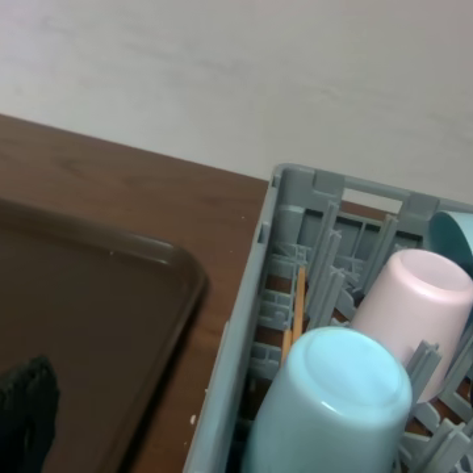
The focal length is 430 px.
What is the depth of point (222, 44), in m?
0.547
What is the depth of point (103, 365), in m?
0.293
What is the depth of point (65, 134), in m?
0.625
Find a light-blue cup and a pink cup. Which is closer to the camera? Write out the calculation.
Light-blue cup: at (334, 407), depth ≈ 17.0 cm
Pink cup: at (413, 310), depth ≈ 25.8 cm
Comparison: 17.0 < 25.8
Closer to the camera: light-blue cup
